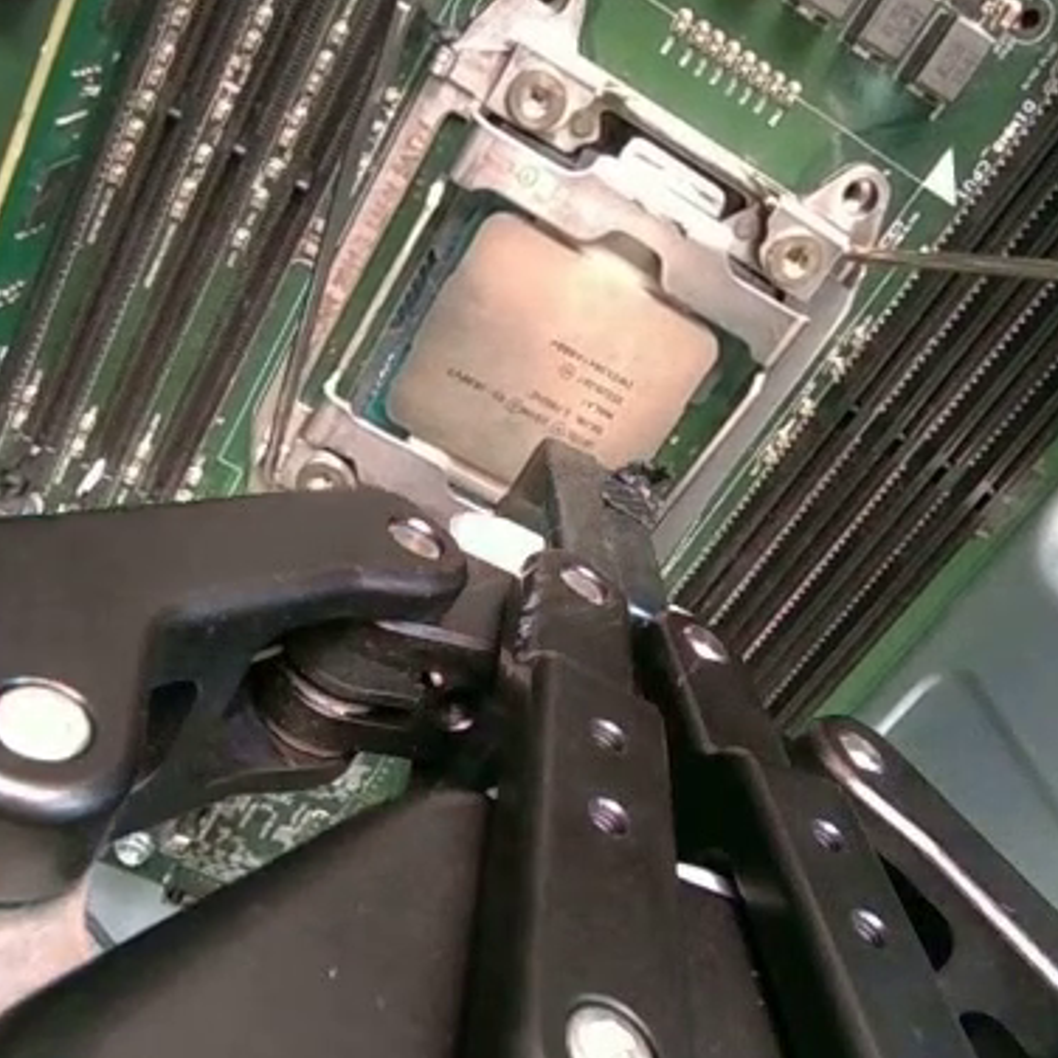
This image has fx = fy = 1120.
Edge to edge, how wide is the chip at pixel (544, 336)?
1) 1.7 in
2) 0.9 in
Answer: 1) 1.7 in
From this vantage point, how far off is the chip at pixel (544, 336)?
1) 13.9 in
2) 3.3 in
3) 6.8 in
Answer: 3) 6.8 in
